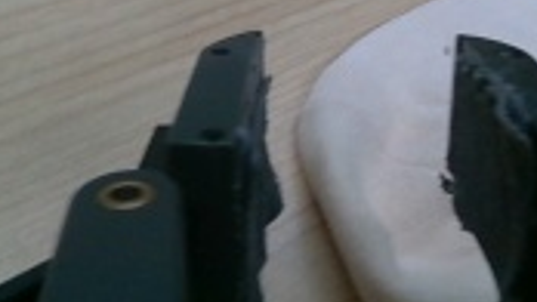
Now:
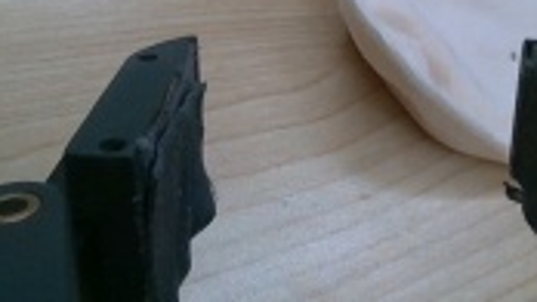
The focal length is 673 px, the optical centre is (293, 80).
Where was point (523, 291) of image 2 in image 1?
out of view
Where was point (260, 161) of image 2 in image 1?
out of view
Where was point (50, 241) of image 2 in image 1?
on the gripper
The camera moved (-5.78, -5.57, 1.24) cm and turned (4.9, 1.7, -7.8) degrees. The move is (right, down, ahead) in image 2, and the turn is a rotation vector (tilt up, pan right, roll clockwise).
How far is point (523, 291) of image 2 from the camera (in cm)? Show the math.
In image 1: out of view, so can't triangulate
Depth ≈ 15.1 cm
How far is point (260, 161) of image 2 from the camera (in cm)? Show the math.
In image 1: out of view, so can't triangulate
Depth ≈ 15.2 cm
